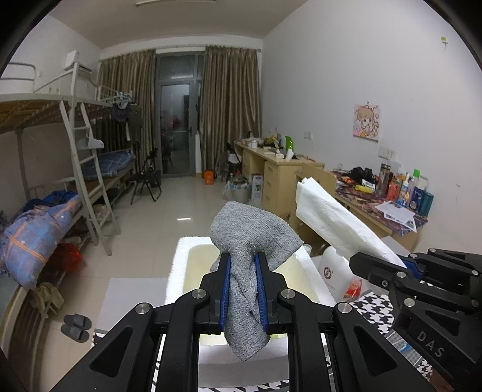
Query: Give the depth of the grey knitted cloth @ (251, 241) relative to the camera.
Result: 0.122 meters
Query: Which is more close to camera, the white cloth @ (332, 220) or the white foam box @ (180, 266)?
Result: the white cloth
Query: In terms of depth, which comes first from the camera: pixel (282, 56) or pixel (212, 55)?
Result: pixel (282, 56)
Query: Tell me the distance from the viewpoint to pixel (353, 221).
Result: 0.120 meters
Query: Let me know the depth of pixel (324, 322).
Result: 0.060 meters
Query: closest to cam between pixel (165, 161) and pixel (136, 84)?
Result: pixel (136, 84)
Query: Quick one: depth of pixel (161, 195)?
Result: 2.750 meters
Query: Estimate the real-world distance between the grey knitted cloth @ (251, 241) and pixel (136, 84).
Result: 3.875 meters
